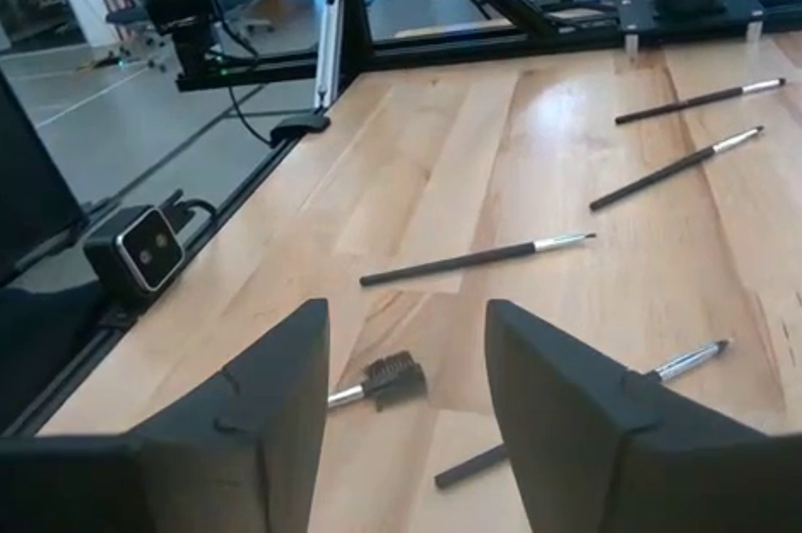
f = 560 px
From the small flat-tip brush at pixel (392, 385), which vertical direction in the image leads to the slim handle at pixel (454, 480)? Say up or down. down
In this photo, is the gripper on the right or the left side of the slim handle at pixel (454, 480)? left
